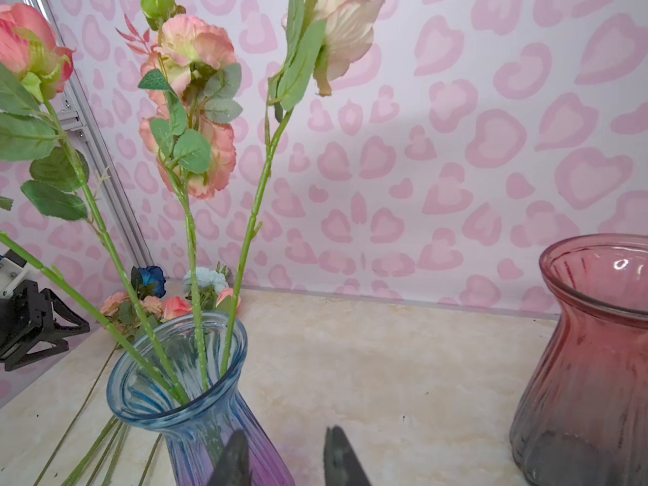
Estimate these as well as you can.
<question>Imagine a barrier running down the left edge of the frame. Which would be nearer to it sideways, the pink rose at x=0, y=26 or the vase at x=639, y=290?</question>
<answer>the pink rose</answer>
<question>Suppose the pink rose at x=0, y=26 leans over sideways onto the vase. Which side of the pink rose at x=0, y=26 should be propped, left or right, camera's view?</question>
<answer>right</answer>
<question>Turn the image a quarter turn counterclockwise. Which of the vase or the pink rose at x=0, y=26 would then be further right?</question>
<answer>the vase</answer>
